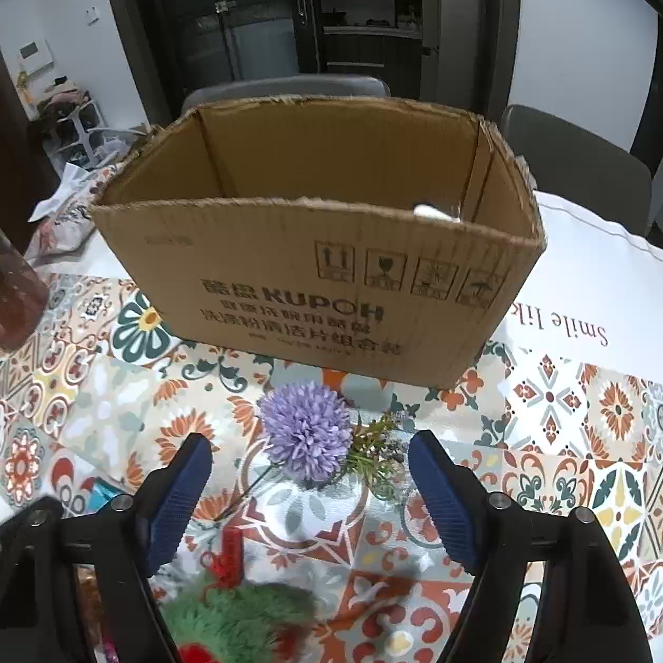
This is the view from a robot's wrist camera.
Before the grasp: does the purple flower fit within a 0.023m grip aperture? Nope.
Next, the distance between the purple flower seen at (304, 415) and the cardboard box seen at (264, 223). No need to be exact. About 0.10m.
Which of the purple flower and the cardboard box is at the greater distance from the camera? The purple flower.
